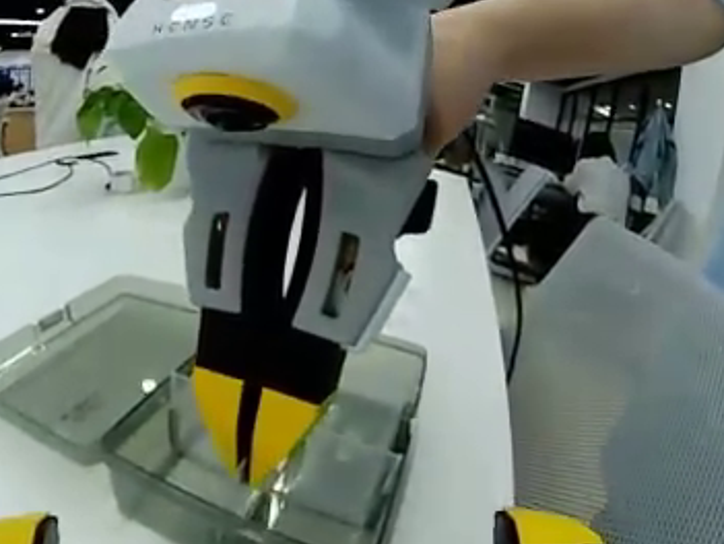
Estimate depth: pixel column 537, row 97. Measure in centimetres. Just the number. 520.8
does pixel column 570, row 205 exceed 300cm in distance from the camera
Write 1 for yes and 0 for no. 0
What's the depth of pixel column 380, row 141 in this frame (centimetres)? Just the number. 11.4
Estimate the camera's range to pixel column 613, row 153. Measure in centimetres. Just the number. 253.1
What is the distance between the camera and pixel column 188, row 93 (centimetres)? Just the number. 7.9
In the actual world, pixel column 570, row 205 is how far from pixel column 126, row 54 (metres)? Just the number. 2.830
